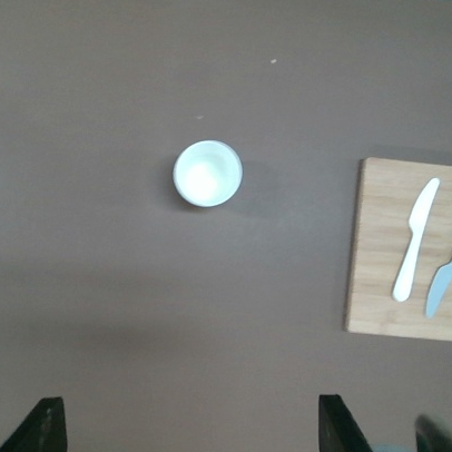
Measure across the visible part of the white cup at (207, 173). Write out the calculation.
Actual size ~ 8.1 cm
Edges: (174, 173), (242, 173)
Apparent size = 242 - 174 = 68 px
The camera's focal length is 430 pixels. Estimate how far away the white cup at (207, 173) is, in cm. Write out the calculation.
Depth = focal length * actual size / apparent size = 430 * 8.1 / 68 = 51.2 cm
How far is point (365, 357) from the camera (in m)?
0.599
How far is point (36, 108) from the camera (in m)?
0.570
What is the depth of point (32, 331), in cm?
57.6
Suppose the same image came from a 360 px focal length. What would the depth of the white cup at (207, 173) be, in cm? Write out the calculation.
Depth = focal length * actual size / apparent size = 360 * 8.1 / 68 = 42.9 cm
